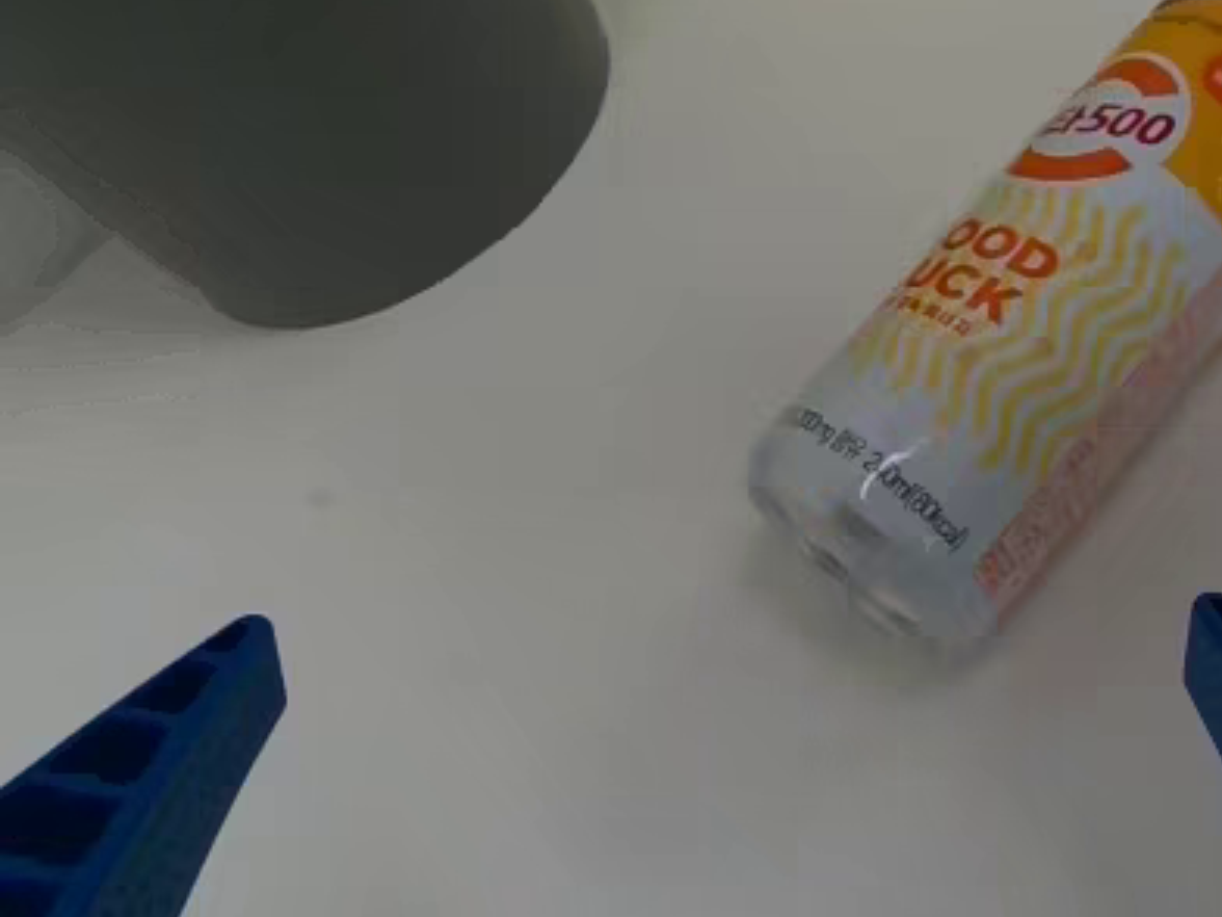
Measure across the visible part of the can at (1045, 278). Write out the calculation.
Real size: about 5.4 cm
Endpoints: (965, 209), (1182, 397)
Apparent size = sqrt((1182 - 965)^2 + (397 - 209)^2) = 287 px
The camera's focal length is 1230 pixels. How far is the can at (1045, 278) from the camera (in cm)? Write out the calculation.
Depth = focal length * real size / apparent size = 1230 * 5.4 / 287 = 23.1 cm
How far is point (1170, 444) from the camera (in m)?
0.24
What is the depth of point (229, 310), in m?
0.37
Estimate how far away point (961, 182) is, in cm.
30.6
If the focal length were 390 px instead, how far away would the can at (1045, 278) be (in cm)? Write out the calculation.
Depth = focal length * real size / apparent size = 390 * 5.4 / 287 = 7.3 cm
